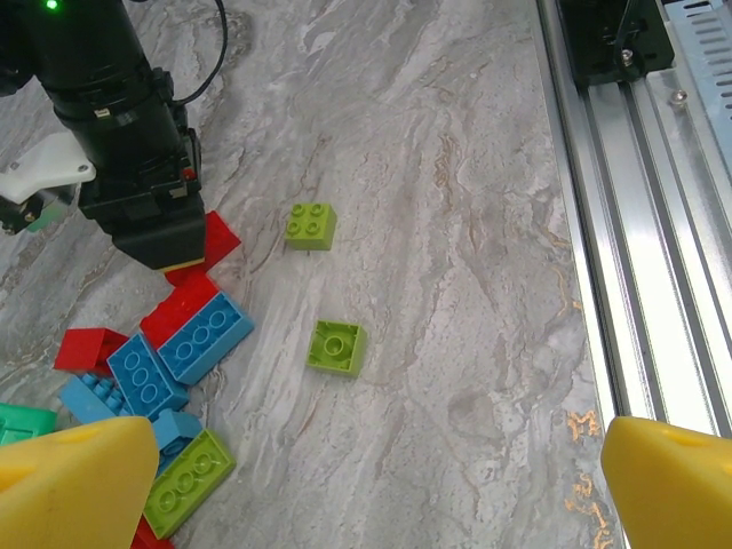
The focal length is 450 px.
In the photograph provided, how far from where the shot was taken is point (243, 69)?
47.5cm

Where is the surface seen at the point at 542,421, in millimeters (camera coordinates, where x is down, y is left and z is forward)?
(86, -101, 264)

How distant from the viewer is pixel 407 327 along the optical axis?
0.310 metres

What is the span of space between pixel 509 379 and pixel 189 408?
0.226m

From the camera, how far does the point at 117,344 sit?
0.347 meters

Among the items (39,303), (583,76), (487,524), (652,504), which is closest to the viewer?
(652,504)

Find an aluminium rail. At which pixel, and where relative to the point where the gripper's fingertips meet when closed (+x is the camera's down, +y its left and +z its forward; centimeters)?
(641, 228), offset (-6.6, -17.8, 20.4)

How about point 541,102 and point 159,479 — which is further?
point 541,102

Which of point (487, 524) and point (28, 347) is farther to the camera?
point (28, 347)

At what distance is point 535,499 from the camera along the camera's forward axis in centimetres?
24.9

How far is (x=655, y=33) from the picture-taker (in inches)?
13.43

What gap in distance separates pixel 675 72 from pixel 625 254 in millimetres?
162

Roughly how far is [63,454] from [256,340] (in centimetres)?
26.5

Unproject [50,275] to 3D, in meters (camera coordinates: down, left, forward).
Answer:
(0.000, 0.304, 0.421)

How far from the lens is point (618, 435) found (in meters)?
0.087

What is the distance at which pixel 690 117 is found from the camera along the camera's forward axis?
1.051 feet

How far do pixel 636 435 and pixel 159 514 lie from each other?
303mm

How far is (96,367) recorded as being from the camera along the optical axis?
1.072 ft
